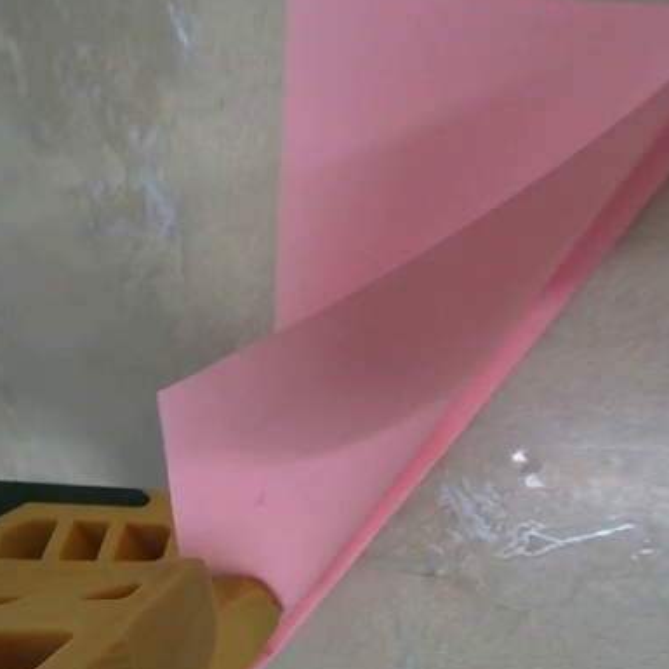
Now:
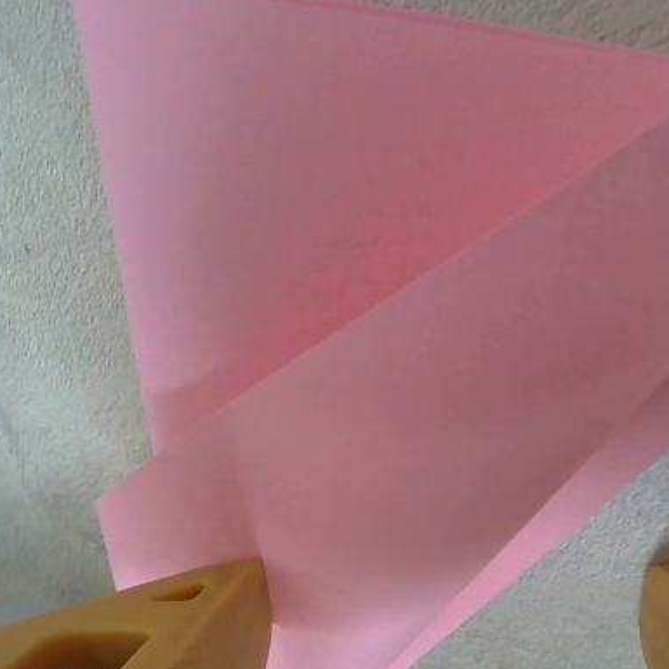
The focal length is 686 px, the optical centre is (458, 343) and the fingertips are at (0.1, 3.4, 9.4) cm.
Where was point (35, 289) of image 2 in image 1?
[222, 134]
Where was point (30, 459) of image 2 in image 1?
[193, 277]
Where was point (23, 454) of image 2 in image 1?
[189, 273]
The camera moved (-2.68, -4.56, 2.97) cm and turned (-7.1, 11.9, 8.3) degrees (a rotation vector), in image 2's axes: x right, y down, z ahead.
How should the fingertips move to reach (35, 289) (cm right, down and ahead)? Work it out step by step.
Same point in image 1: (222, 134)
Lens distortion: small
With the camera's turn undone = (222, 134) rotated by (7.1, -11.9, -8.3) degrees = (-9, 62)
Shift in y = 62 - 289 = -227 px
Pixels from centre = 62 - 343 = -281 px
Depth = (focal length * move down - pixels from centre * move ahead) / shift = (686 * (-4.56) - (-281) * 2.97) / (-227) = (-3128.16 - (-834.57)) / (-227) = -2293.59 / (-227) = 10.1 cm
Right of the camera = (x - centre x) * depth / focal length = (35 - 458) * 10.1 / 686 = -6.2 cm
Down from the camera = (y - centre y) * depth / focal length = (289 - 343) * 10.1 / 686 = -0.8 cm
From the fingertips = (right, down, depth) - fingertips = (-6.2, -0.8, 10.1) - (0.1, 3.4, 9.4) = (-6.3, -4.2, 0.7) cm
Between the fingers? no
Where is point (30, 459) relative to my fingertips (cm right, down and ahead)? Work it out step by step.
Same point in image 1: (193, 277)
Lens distortion: small
With the camera's turn undone = (193, 277) rotated by (7.1, -11.9, -8.3) degrees = (-9, 233)
Shift in y = 233 - 459 = -226 px
Pixels from centre = 233 - 343 = -110 px
Depth = (focal length * move down - pixels from centre * move ahead) / shift = (686 * (-4.56) - (-110) * 2.97) / (-226) = (-3128.16 - (-326.7)) / (-226) = -2801.46 / (-226) = 12.4 cm
Right of the camera = (x - centre x) * depth / focal length = (30 - 458) * 12.4 / 686 = -7.7 cm
Down from the camera = (y - centre y) * depth / focal length = (459 - 343) * 12.4 / 686 = 2.1 cm
From the fingertips = (right, down, depth) - fingertips = (-7.7, 2.1, 12.4) - (0.1, 3.4, 9.4) = (-7.8, -1.3, 3.0) cm
Between the fingers? no
